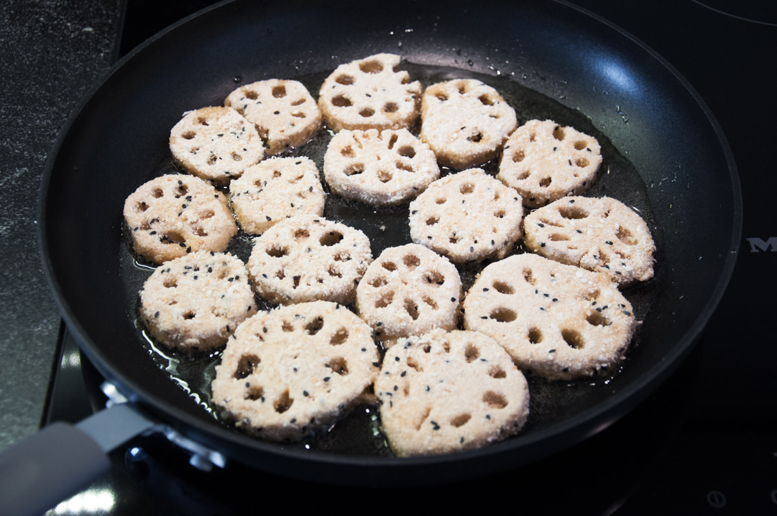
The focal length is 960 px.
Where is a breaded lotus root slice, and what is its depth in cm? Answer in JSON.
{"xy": [551, 315], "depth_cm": 38.1}
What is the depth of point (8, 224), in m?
0.43
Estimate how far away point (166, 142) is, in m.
0.46
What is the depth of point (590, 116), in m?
0.47
